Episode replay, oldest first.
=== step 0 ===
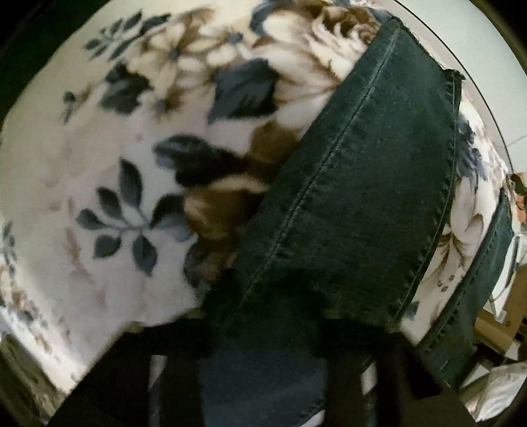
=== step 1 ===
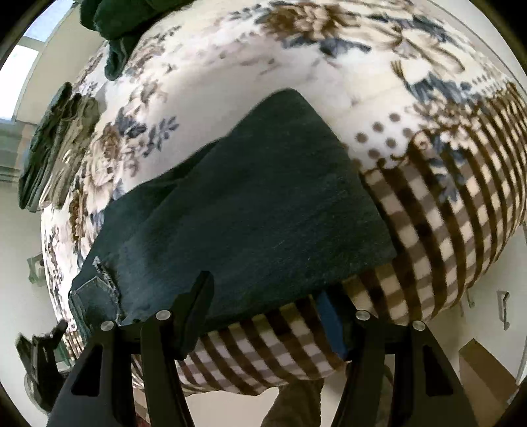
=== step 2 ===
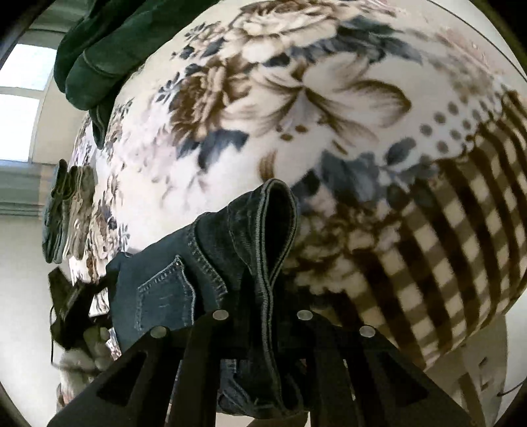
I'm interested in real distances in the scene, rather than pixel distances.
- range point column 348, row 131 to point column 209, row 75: 0.214 meters
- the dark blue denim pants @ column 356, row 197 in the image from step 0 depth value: 0.087 meters
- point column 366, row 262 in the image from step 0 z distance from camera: 0.093 meters
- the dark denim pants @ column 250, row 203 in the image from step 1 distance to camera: 0.164 meters
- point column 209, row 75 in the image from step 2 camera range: 0.220 meters
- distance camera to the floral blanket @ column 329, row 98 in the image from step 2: 0.135 meters
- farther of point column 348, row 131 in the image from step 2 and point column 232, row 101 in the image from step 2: point column 232, row 101 in the image from step 2
